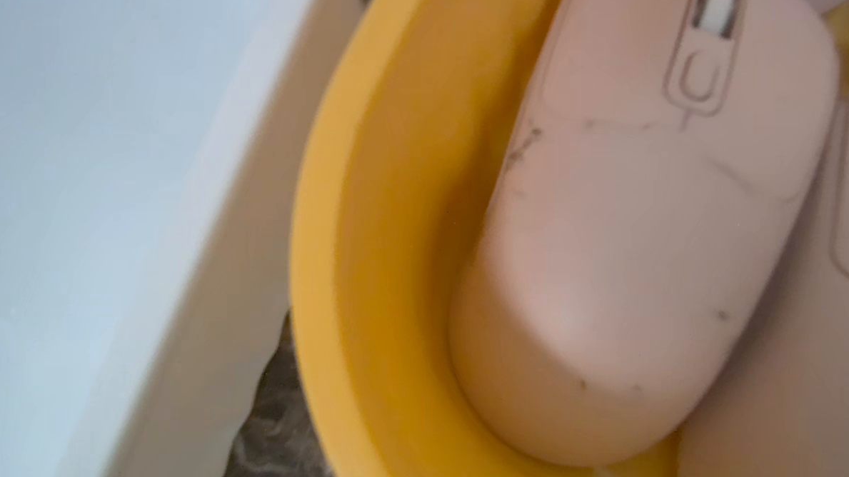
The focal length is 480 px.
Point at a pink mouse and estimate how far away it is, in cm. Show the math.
Position in the image: (681, 89)
Opposite edges: (507, 152), (777, 259)
Size in the image = √((777 - 507)² + (259 - 152)²) = 290 px
True size ≈ 5.4 cm
Depth = focal length · true size / size in the image = 480 · 5.4 / 290 = 8.9 cm
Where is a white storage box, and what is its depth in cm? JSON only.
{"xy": [53, 59], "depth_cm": 13.3}
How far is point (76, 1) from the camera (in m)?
0.13
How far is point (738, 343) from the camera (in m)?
0.10
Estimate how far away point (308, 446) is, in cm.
12.4
